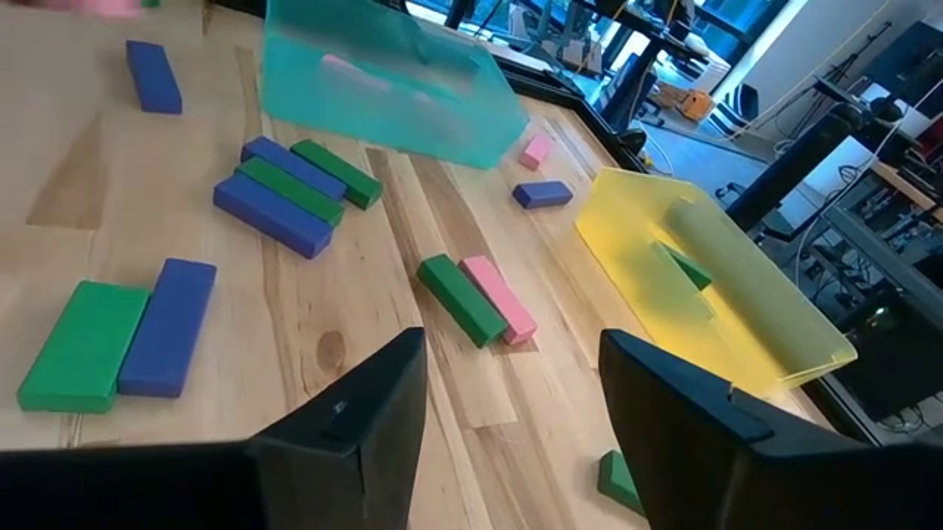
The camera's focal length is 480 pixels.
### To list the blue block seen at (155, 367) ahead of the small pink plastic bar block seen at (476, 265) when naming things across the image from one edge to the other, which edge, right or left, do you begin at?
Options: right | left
left

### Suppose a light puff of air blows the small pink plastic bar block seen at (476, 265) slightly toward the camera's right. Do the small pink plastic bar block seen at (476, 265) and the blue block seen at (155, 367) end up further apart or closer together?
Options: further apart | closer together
further apart

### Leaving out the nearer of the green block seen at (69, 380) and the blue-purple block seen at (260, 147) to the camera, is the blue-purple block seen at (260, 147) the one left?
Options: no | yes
yes

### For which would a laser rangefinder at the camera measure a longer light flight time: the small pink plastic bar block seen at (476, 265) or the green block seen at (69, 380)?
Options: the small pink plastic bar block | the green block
the small pink plastic bar block

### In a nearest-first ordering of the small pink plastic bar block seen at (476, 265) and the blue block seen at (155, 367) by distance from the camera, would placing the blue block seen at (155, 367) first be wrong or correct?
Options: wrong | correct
correct

